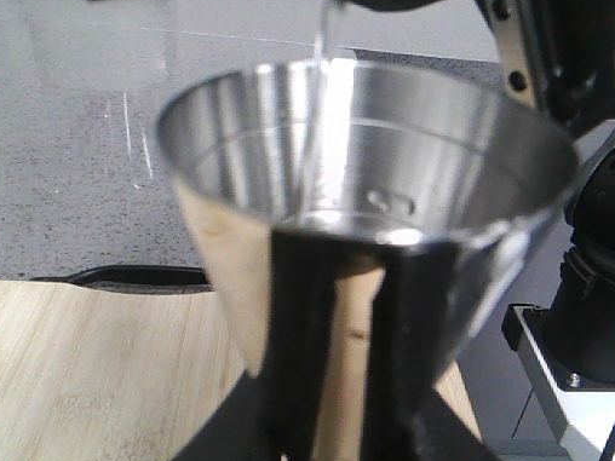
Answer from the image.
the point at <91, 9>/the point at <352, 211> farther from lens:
The point at <91, 9>.
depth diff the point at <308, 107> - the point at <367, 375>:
1.7 inches.
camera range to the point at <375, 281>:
2.4 inches.
